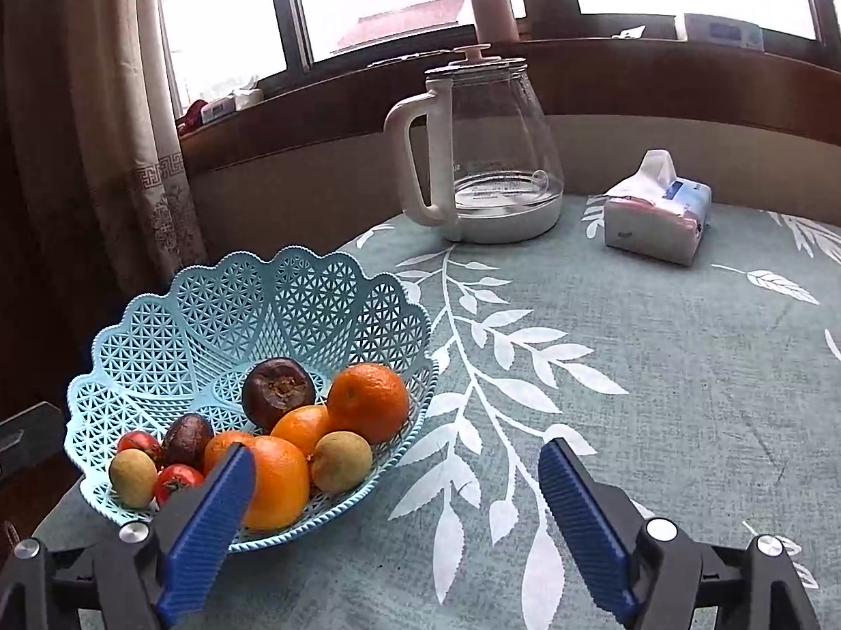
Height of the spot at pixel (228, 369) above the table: 16 mm.
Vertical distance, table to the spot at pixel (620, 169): 22 mm.
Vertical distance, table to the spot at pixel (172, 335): 49 mm.
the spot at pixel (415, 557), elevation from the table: 0 mm.
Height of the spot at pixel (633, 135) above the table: 73 mm.
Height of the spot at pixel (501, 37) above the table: 224 mm.
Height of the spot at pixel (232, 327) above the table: 35 mm.
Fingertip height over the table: 68 mm.
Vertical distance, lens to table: 169 mm.
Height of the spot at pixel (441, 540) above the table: 0 mm.
